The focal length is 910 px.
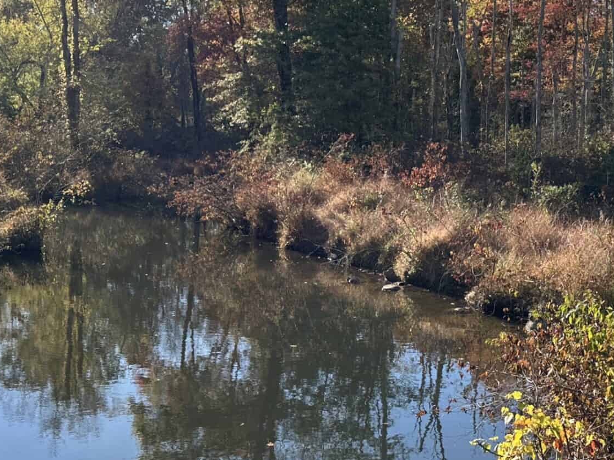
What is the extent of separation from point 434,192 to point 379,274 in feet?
8.99

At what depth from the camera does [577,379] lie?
5.89 m

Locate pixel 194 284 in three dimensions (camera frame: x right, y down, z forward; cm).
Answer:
(-219, 106, 1794)

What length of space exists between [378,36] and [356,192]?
859 cm

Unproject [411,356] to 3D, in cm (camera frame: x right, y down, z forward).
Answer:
(141, 170, 1216)

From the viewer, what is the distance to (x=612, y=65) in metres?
24.2

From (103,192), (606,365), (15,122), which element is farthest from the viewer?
(103,192)

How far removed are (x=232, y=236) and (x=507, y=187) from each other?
7.70m

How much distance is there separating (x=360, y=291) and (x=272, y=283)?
2053 mm

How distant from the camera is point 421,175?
2006cm

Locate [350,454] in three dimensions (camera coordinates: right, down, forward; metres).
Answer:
(0.43, 2.17, 8.73)

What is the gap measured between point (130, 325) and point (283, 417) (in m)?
5.43

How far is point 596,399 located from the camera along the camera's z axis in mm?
5656

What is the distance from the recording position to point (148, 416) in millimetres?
9780

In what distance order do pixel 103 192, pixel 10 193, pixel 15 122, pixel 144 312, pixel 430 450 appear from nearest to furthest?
pixel 430 450 < pixel 144 312 < pixel 10 193 < pixel 15 122 < pixel 103 192

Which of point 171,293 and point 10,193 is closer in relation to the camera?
point 171,293

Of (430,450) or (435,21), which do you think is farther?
(435,21)

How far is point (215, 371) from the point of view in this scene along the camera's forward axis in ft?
38.2

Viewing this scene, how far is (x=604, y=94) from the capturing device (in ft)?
93.0

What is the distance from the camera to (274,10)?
29335 millimetres

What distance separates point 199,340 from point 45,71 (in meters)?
26.0

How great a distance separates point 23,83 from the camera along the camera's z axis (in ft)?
121

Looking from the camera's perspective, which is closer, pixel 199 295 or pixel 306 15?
pixel 199 295
